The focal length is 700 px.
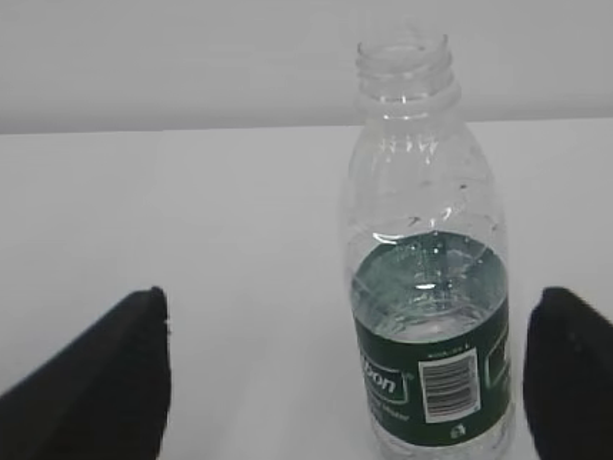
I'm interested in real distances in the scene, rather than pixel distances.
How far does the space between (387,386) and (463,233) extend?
0.066 m

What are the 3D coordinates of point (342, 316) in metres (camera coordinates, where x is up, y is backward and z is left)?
(-0.045, -0.371, -0.019)

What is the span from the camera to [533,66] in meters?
0.502

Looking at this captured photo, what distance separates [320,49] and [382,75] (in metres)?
0.340

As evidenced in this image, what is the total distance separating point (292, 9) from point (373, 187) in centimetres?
32.7

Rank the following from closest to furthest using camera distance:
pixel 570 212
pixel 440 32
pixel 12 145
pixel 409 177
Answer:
pixel 409 177
pixel 570 212
pixel 440 32
pixel 12 145

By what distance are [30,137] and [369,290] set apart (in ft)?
1.574

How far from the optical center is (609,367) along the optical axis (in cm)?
8.9

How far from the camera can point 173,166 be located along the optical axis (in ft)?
1.776

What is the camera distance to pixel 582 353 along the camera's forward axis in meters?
0.095

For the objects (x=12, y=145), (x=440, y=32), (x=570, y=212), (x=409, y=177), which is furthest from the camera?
(x=12, y=145)

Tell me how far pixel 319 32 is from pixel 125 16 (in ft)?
0.512

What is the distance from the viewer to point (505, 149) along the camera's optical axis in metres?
0.479

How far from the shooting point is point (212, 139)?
567 millimetres

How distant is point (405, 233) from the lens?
229 mm

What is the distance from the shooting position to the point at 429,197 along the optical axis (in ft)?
0.734

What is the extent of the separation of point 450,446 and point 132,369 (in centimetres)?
19.1

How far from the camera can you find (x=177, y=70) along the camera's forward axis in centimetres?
57.3

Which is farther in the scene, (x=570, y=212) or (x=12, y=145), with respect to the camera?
(x=12, y=145)

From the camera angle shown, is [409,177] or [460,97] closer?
[409,177]

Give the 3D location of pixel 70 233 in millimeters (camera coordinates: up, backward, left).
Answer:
(-2, -485, 158)

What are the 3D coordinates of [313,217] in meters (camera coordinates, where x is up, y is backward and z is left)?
(0.008, -0.451, -0.005)
